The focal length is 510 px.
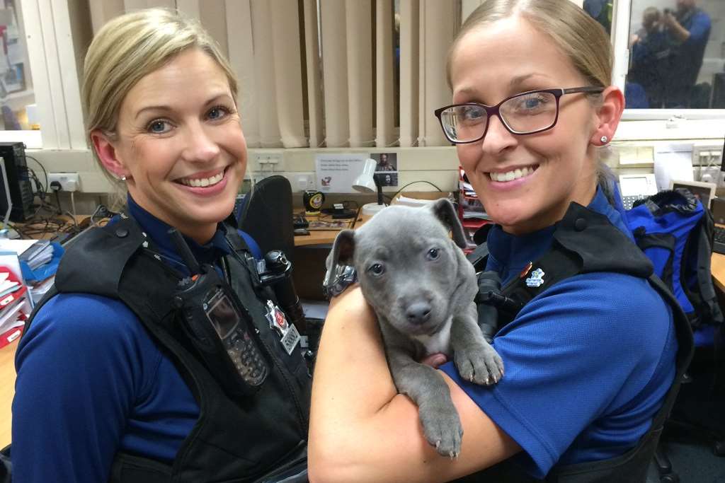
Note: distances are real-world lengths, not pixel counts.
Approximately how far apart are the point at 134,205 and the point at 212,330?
358 millimetres

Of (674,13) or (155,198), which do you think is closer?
(155,198)

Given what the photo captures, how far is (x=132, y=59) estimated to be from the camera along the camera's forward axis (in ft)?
3.33

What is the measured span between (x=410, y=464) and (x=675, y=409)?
2579 millimetres

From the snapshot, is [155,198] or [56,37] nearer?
[155,198]

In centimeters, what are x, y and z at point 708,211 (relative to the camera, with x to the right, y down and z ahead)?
(144, -13, 214)

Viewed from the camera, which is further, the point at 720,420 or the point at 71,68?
the point at 71,68

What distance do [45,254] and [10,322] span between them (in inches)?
13.0

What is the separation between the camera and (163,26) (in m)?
1.06

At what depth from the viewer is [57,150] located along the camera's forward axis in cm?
342

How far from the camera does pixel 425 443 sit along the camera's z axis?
789 mm

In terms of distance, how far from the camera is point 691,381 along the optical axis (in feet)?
8.70

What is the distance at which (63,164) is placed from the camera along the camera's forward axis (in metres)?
3.41

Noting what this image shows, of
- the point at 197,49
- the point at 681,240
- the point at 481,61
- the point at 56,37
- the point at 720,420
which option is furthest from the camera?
the point at 56,37

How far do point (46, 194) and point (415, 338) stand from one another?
10.9 ft

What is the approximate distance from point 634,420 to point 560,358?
0.20 metres

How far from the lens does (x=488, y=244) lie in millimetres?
1176

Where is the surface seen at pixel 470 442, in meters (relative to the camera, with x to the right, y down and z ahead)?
(0.16, 0.31, 0.78)

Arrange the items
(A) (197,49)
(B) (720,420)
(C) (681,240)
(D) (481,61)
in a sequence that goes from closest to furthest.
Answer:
1. (D) (481,61)
2. (A) (197,49)
3. (C) (681,240)
4. (B) (720,420)

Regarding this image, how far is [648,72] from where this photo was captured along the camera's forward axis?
347 cm

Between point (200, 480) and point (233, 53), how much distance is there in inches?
113

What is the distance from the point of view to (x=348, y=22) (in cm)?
312

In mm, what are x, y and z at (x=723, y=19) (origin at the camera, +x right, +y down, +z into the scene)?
(2362, -1453, 3361)
